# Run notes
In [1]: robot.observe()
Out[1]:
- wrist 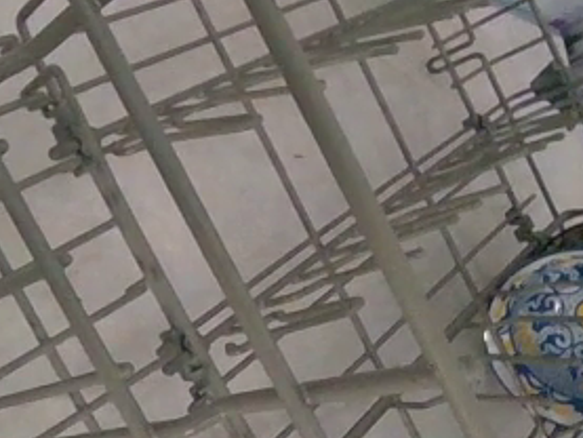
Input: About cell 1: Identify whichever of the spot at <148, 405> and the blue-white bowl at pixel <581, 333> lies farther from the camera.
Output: The blue-white bowl at pixel <581, 333>
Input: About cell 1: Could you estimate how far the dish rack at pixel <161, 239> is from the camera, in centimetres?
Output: 41.2 cm
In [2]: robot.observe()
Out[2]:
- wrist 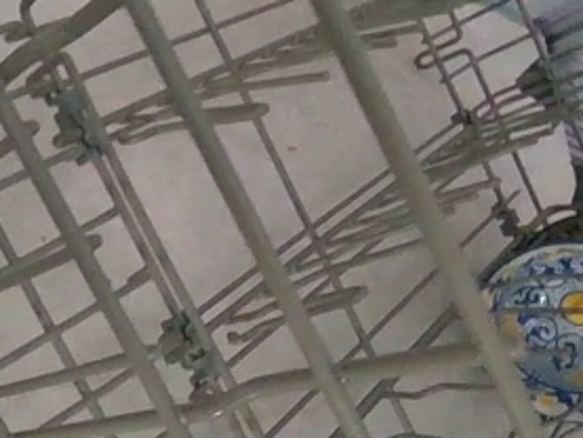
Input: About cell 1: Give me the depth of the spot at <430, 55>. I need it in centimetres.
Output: 63.6 cm
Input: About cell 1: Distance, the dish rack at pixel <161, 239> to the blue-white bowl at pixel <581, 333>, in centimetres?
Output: 29.8 cm
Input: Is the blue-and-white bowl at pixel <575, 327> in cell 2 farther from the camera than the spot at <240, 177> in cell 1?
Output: Yes
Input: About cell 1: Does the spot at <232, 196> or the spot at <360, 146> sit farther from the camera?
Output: The spot at <360, 146>
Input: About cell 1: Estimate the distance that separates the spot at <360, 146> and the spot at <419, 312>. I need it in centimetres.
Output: 41.1 cm
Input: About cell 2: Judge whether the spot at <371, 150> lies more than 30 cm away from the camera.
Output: Yes
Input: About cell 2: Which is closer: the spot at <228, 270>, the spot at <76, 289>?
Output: The spot at <76, 289>
